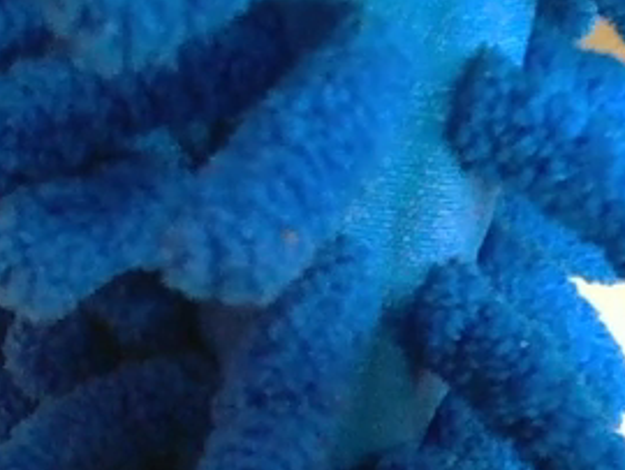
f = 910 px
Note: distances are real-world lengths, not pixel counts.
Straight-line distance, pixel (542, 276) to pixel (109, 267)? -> About 41 mm.
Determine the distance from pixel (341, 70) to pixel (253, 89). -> About 8 mm.
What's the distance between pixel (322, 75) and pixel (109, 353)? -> About 30 mm.
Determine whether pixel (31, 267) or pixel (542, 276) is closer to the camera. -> Pixel (31, 267).
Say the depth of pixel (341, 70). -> About 65 mm.
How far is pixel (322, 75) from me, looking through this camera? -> About 65 mm.
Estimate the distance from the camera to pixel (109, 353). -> About 77 mm.
